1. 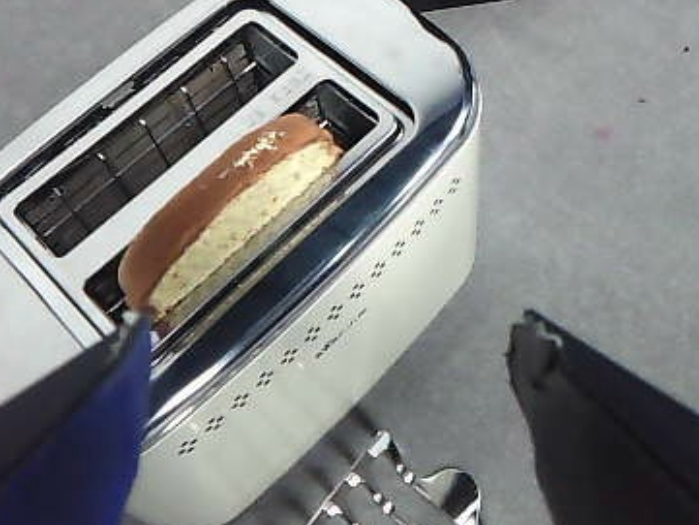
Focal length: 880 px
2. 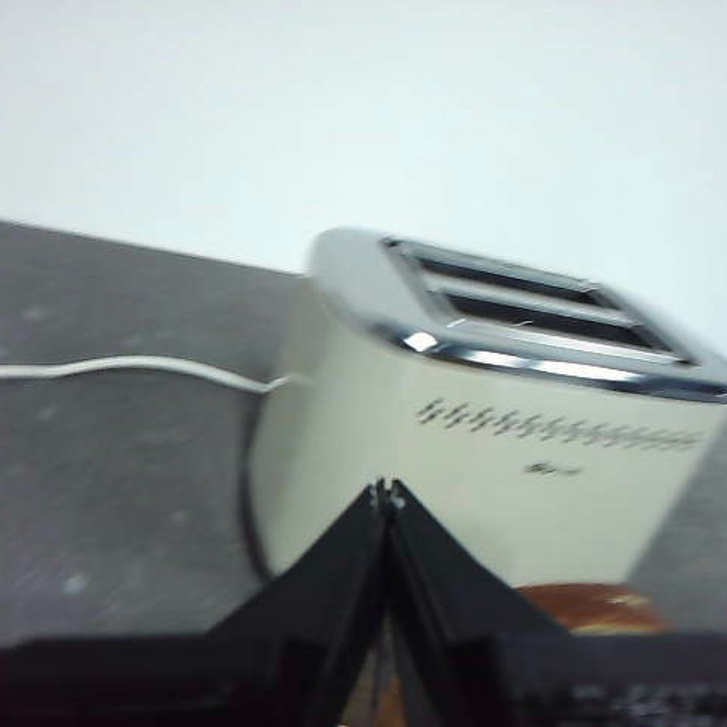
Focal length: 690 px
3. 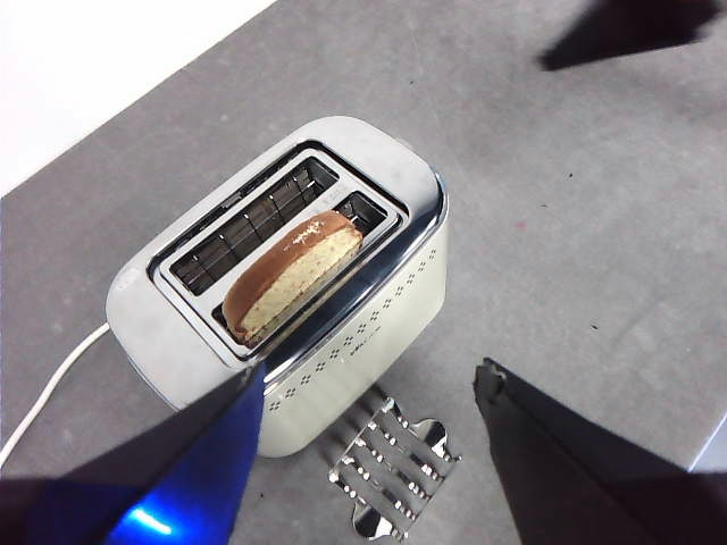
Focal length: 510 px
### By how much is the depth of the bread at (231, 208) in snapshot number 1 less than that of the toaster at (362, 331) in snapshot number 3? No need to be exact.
57 mm.

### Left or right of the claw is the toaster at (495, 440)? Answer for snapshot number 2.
Right.

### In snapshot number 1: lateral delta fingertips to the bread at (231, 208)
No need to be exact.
37 mm to the left.

